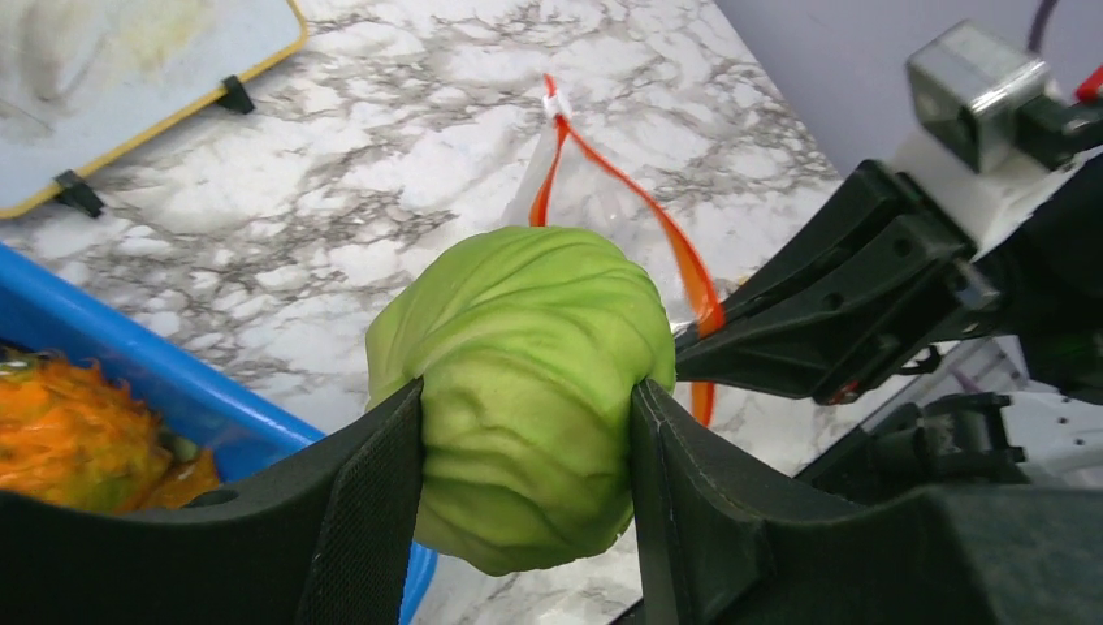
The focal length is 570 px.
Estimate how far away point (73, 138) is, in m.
0.403
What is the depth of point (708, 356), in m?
0.256
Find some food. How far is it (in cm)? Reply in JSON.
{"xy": [90, 461], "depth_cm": 27.6}
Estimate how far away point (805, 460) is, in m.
0.573
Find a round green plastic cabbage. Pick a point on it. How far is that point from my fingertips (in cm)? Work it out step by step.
Where the fingertips would meet: pixel (529, 390), depth ≈ 14.9 cm
Round green plastic cabbage: pixel (526, 326), depth ≈ 13.1 cm
Ahead = object depth - fingertip depth = 13.1 - 14.9 = -1.8 cm
Right of the fingertips ≈ 0.0 cm
Down from the fingertips ≈ -1.7 cm
Total distance = sqrt(ahead^2 + right^2 + down^2) = sqrt((-1.8)^2 + 0.0^2 + (-1.7)^2) = 2.5 cm
